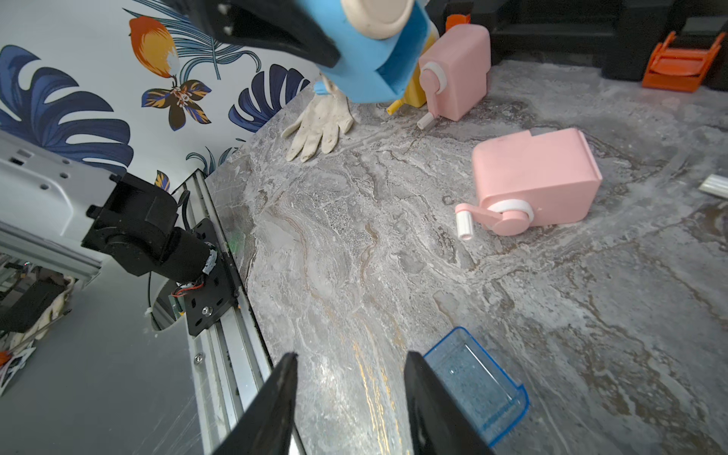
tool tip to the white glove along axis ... 441 mm
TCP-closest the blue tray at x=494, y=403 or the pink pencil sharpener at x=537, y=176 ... the blue tray
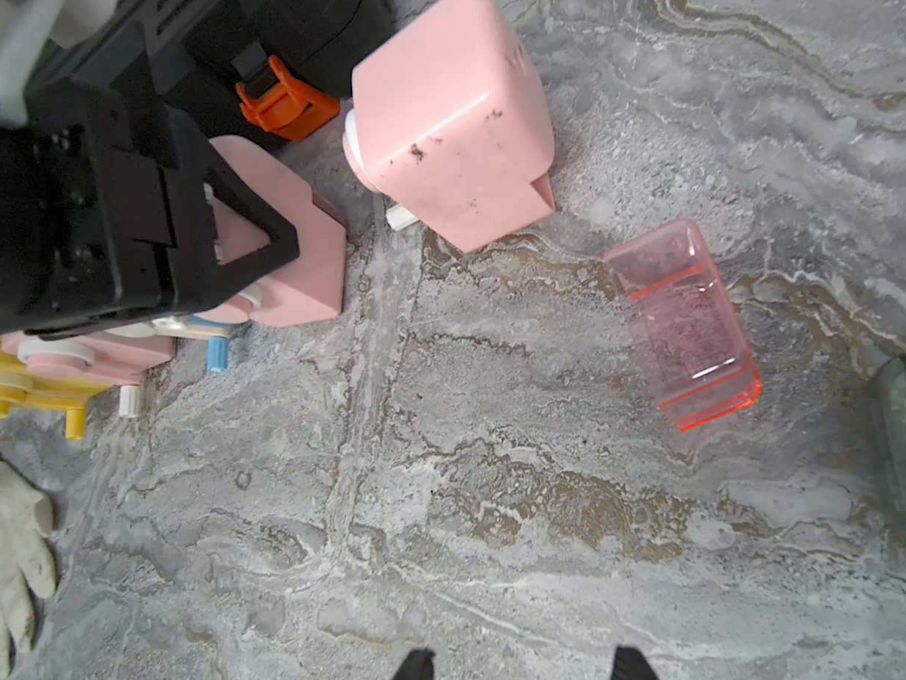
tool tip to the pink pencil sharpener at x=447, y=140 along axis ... 136 mm
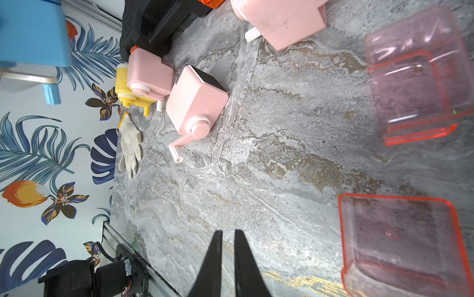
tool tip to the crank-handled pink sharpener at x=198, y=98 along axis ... 157 mm
